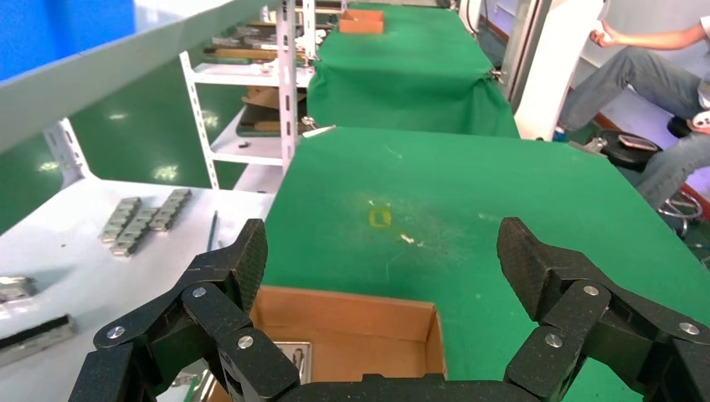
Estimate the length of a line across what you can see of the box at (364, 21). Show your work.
Physical size ≈ 18.4 cm
Edge pixels: (340, 21), (383, 21)
Size in the image = 383 - 340 = 43 px
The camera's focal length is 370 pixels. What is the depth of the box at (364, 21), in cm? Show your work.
Distance = focal length * physical size / size in the image = 370 * 18.4 / 43 = 158.3 cm
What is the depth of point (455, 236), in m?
0.513
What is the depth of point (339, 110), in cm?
126.2
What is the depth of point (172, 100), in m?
2.757
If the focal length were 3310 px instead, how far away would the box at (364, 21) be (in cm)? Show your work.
Distance = focal length * physical size / size in the image = 3310 * 18.4 / 43 = 1416.4 cm
